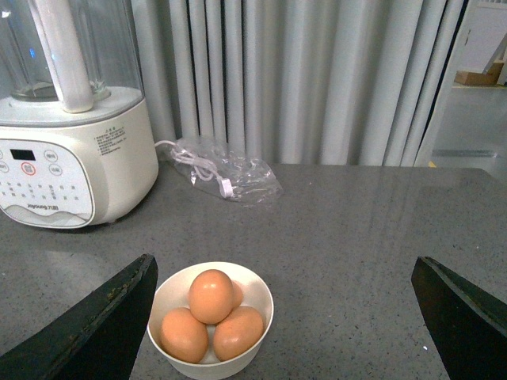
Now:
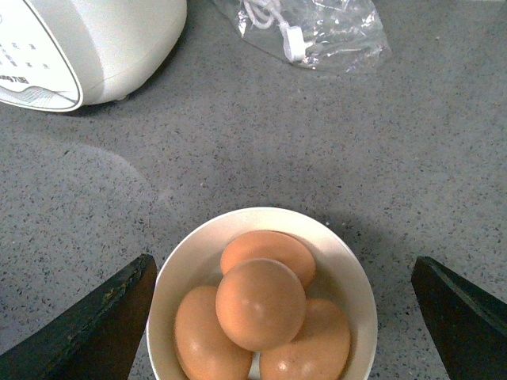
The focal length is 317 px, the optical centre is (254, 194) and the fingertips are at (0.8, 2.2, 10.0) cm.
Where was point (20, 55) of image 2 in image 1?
[62, 192]
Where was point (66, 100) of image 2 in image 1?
[80, 219]
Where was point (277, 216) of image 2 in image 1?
[219, 266]
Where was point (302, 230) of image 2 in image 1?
[234, 274]
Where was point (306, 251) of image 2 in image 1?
[236, 285]
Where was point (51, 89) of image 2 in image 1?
[73, 212]
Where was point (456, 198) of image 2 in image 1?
[324, 261]
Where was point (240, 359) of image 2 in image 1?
[202, 337]
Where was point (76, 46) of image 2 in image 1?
[98, 186]
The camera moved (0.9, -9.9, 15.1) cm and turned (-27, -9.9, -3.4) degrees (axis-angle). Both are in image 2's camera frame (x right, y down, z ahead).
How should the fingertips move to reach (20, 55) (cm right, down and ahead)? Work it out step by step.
Same point in image 1: (62, 192)
Lens distortion: small
With the camera's turn undone = (62, 192) rotated by (27, 9.9, 3.4) degrees = (117, 26)
Disparity in x = 117 - 20 = 97 px
Pixels from centre = 117 - 254 = -137 px
Depth = (focal length * move right - pixels from centre * move ahead) / disparity = (317 * 0.9 - (-137) * 15.1) / 97 = (285.3 - (-2068.7)) / 97 = 2354 / 97 = 24.3 cm
Right of the camera ~ -18.1 cm
Down from the camera ~ -10.8 cm
Offset = (right, down, depth) - fingertips = (-18.1, -10.8, 24.3) - (0.8, 2.2, 10.0) = (-18.9, -13.0, 14.3) cm
Between the fingers? no
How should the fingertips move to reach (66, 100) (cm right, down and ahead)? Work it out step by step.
Same point in image 1: (80, 219)
Lens distortion: small
With the camera's turn undone = (80, 219) rotated by (27, 9.9, 3.4) degrees = (139, 57)
Disparity in x = 139 - 66 = 73 px
Pixels from centre = 139 - 254 = -115 px
Depth = (focal length * move right - pixels from centre * move ahead) / disparity = (317 * 0.9 - (-115) * 15.1) / 73 = (285.3 - (-1736.5)) / 73 = 2021.8 / 73 = 27.7 cm
Right of the camera ~ -16.7 cm
Down from the camera ~ -8.3 cm
Offset = (right, down, depth) - fingertips = (-16.7, -8.3, 27.7) - (0.8, 2.2, 10.0) = (-17.5, -10.5, 17.7) cm
Between the fingers? no
